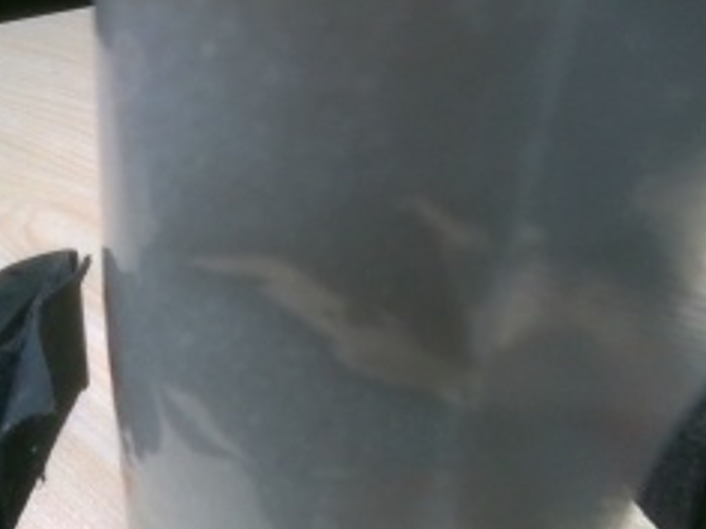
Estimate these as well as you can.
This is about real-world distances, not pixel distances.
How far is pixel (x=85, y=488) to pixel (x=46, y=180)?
19.7 cm
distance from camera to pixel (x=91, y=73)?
45.2 cm
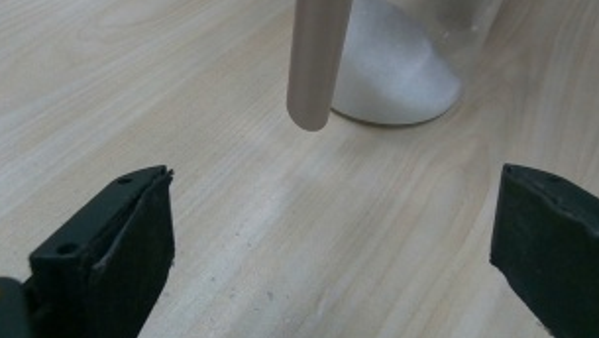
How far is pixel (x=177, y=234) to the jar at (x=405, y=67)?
11.1 cm
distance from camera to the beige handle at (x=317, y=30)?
12.7 cm
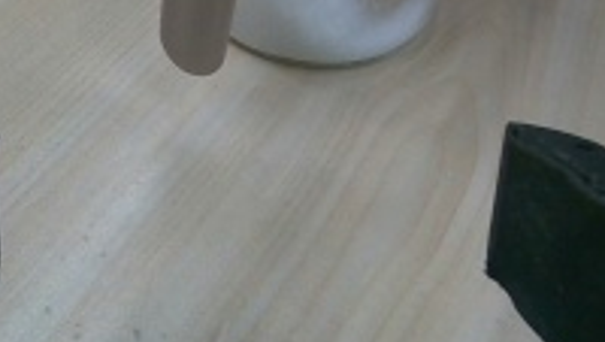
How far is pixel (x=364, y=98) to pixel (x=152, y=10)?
6.9 cm
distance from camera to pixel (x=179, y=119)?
17.3 cm
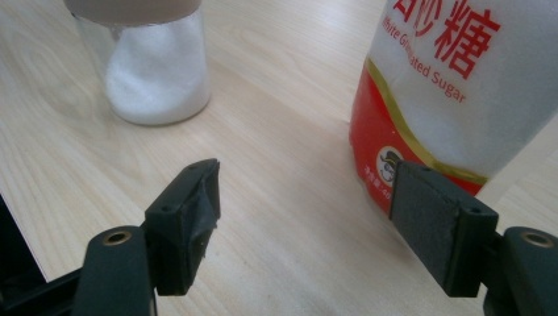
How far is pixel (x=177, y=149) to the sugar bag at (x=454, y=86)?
16.6 cm
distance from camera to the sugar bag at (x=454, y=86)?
11.2 cm
